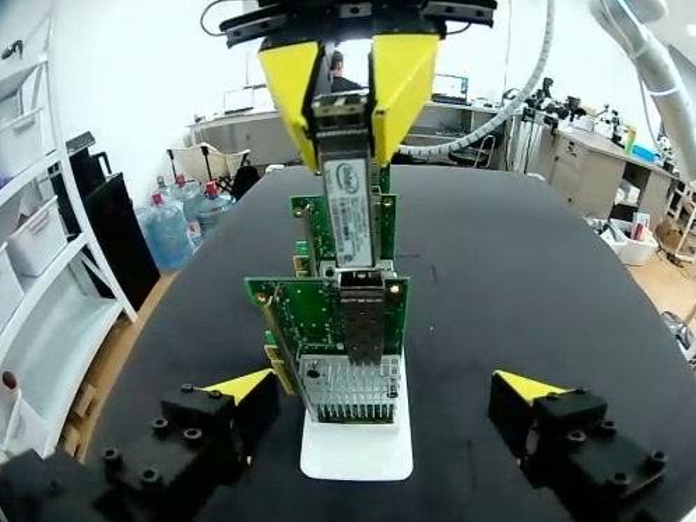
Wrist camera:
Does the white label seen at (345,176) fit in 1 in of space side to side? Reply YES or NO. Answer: YES
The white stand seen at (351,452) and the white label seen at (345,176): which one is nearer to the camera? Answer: white label
